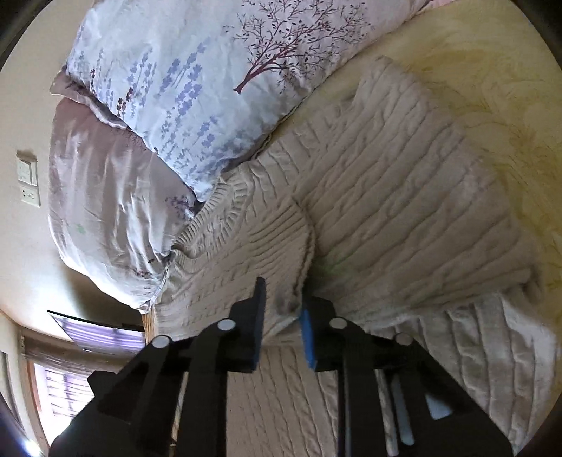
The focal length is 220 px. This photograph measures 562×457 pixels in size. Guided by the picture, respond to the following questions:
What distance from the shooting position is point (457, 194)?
0.068m

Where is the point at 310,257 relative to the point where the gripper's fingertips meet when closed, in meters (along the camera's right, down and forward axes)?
(0.016, -0.020, -0.005)

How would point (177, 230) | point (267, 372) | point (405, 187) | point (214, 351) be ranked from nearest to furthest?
point (214, 351), point (405, 187), point (267, 372), point (177, 230)

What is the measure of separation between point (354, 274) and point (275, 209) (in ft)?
0.283

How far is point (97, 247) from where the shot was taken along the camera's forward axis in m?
0.301

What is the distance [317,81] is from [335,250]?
15.1 cm

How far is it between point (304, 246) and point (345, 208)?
1.36 inches

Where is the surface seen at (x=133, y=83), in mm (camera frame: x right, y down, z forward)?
(-164, -161, 156)

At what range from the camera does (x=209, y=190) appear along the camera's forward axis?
249 millimetres

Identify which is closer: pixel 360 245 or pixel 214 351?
pixel 214 351

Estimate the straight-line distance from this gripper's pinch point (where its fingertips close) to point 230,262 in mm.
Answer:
89

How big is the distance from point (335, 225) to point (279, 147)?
0.100m

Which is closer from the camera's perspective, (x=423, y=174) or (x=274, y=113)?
(x=423, y=174)

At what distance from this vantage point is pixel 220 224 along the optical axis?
0.247 metres

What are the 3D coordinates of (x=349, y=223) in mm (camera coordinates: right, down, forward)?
(37, -3, 115)

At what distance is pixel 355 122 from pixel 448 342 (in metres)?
0.135

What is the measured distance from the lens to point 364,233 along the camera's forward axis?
0.106 m

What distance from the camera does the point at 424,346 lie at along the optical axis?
7.3 centimetres

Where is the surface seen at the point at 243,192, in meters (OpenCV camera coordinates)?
(-0.038, -0.037, 0.213)

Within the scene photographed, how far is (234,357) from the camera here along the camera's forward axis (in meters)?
0.067

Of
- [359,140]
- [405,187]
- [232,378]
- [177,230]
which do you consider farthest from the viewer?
[177,230]

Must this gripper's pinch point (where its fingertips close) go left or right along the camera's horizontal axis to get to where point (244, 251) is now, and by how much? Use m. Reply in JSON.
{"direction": "left", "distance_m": 0.033}

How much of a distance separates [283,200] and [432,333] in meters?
0.135

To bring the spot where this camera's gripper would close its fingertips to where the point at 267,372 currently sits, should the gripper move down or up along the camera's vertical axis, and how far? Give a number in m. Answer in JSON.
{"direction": "down", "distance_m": 0.073}

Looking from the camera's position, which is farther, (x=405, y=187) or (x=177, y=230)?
(x=177, y=230)

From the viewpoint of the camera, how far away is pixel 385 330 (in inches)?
3.58

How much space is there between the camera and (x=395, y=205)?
0.096m
